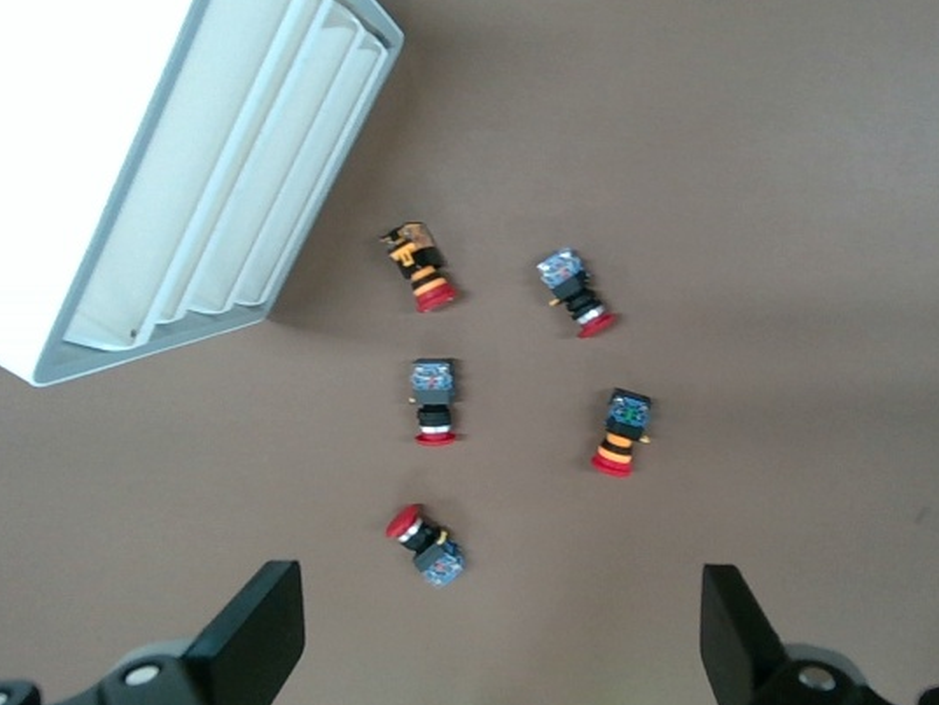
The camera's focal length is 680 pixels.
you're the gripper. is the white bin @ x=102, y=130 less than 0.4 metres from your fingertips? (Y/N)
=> Y
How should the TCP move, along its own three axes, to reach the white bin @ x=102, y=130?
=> 0.208 metres to the left, 0.154 metres up and 0.181 metres forward
